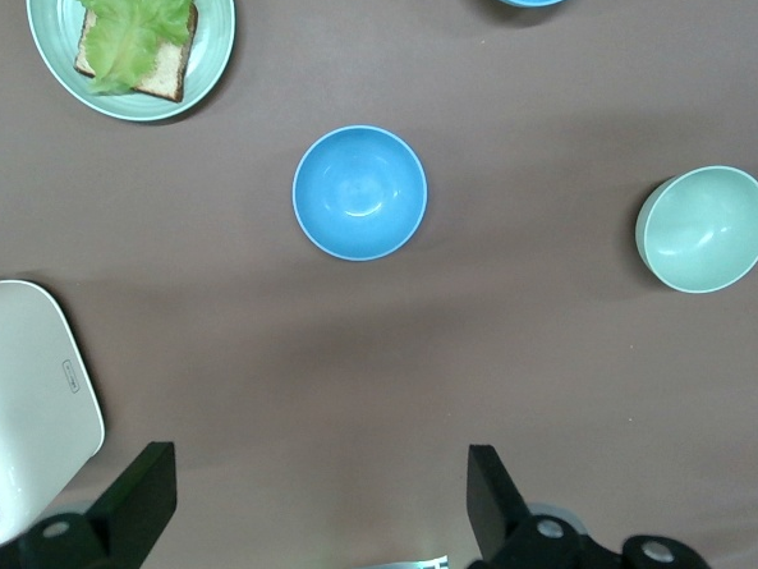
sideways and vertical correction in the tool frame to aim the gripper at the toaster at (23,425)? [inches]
Left by 12 in; down by 5 in

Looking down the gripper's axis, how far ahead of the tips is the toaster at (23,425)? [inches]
12 in

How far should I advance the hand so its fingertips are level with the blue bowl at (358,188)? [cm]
38 cm

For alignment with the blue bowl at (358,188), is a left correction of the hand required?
Nope

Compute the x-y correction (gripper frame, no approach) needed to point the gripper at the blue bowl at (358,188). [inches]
Right by 1 in; up by 5 in

